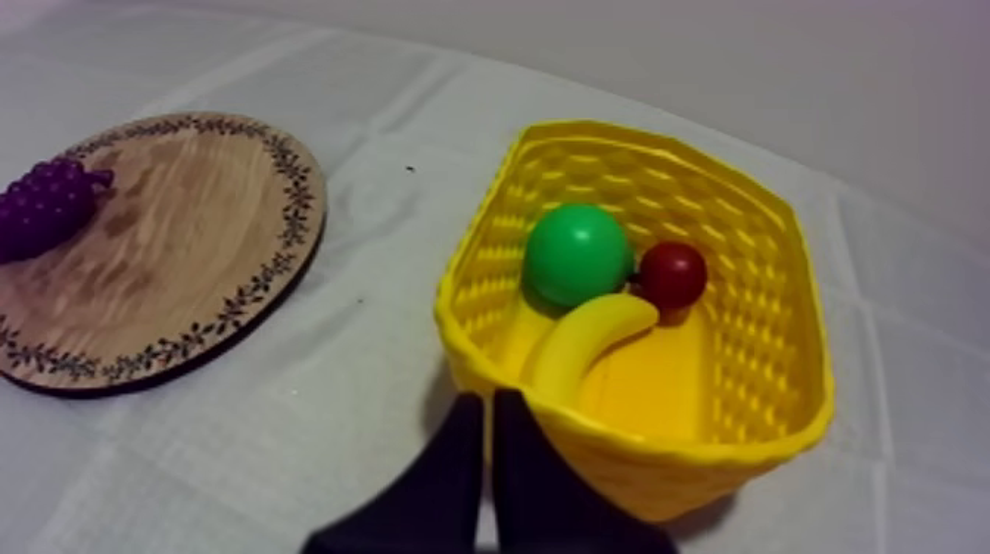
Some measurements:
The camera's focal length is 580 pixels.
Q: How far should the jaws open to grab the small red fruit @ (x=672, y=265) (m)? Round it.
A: 0.05 meters
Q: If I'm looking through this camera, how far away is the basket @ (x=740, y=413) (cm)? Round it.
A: 30 centimeters
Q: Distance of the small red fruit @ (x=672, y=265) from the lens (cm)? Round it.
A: 36 centimeters
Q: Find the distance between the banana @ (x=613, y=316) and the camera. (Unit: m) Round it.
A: 0.34 meters
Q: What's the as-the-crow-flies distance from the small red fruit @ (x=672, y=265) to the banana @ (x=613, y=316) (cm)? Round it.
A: 6 centimeters
